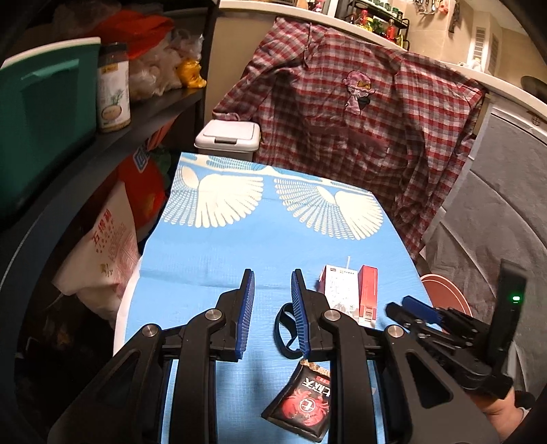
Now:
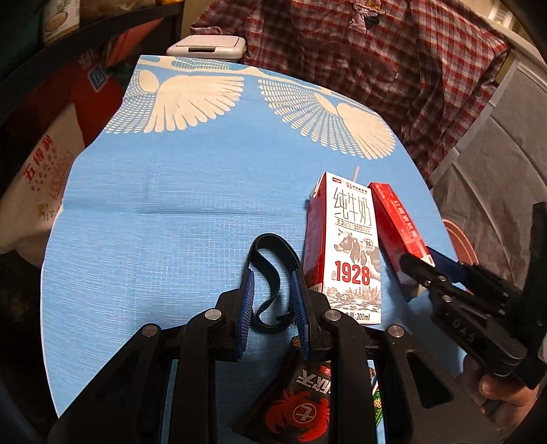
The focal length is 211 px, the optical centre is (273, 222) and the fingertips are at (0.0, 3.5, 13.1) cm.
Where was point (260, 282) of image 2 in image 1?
[286, 330]
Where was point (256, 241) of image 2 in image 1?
[283, 307]
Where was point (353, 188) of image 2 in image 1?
[344, 272]
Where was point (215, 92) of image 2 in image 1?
[243, 192]
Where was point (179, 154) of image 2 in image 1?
[224, 247]
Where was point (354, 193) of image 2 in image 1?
[345, 276]
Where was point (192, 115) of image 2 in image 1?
[228, 214]
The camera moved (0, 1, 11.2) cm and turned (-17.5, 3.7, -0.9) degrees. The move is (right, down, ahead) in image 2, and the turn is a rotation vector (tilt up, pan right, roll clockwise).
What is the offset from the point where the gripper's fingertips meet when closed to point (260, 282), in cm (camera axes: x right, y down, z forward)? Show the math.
In image 1: (286, 330)
Lens distortion: too large to triangulate
Estimated depth: about 14.7 cm
Right of the camera: about -1.0 cm
Down from the camera: about 4.3 cm
Offset = (right, down, depth) - fingertips = (-1.0, 4.3, 14.7) - (0.0, 3.5, 13.1) = (-1.0, 0.8, 1.6) cm
Is that point where the fingertips would close? maybe
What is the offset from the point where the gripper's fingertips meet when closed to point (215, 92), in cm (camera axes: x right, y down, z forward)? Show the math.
In image 1: (243, 192)
Lens distortion: too large to triangulate
Estimated depth: about 25.4 cm
Right of the camera: about -8.4 cm
Down from the camera: about -18.8 cm
Offset = (right, down, depth) - fingertips = (-8.4, -18.8, 25.4) - (0.0, 3.5, 13.1) = (-8.4, -22.3, 12.3) cm
Is that point where the fingertips would close? no
